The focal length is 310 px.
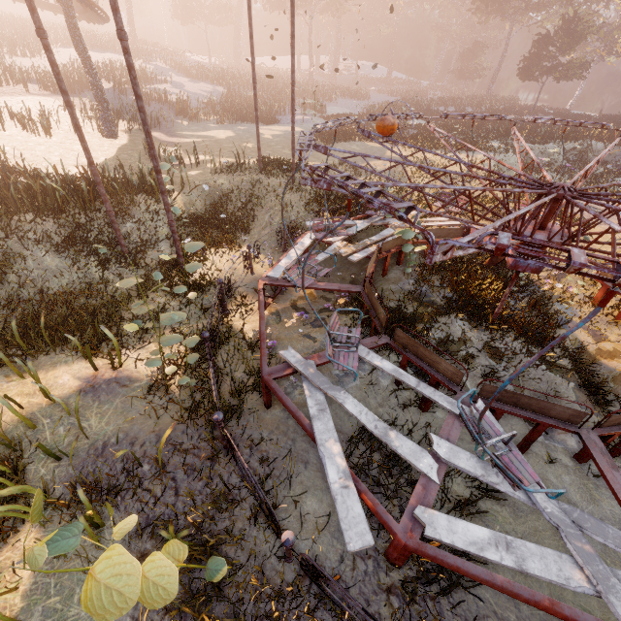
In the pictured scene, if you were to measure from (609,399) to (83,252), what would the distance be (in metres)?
14.5

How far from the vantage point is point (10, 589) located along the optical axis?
3.83 metres

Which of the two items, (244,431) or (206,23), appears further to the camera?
(206,23)

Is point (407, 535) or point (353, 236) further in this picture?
point (353, 236)

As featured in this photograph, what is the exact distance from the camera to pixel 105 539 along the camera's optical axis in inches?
172

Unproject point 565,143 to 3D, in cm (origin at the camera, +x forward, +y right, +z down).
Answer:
(2334, 1915, -1258)

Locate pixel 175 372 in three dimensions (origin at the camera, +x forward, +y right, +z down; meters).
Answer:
(7.04, -3.07, 1.40)

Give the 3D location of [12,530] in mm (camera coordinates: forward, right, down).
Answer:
(4301, -4133, 3044)

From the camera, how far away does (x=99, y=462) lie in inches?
204

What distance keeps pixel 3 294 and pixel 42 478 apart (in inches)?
264

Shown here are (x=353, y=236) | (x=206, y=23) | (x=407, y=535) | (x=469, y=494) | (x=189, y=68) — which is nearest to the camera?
(x=407, y=535)

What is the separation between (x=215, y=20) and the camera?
169 ft

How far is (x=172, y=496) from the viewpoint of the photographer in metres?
4.84

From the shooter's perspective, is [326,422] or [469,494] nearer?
[326,422]

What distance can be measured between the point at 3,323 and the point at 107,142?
1492 cm

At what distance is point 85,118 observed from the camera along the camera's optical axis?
1934cm

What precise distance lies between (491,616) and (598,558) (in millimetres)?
1474

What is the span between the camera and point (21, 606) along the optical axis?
12.6 ft

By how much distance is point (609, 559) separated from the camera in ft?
15.1

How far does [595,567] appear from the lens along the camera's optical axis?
135 inches

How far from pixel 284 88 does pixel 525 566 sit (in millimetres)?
50238

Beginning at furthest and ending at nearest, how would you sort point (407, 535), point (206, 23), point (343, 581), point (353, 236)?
point (206, 23), point (353, 236), point (343, 581), point (407, 535)

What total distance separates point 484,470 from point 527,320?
17.4 ft
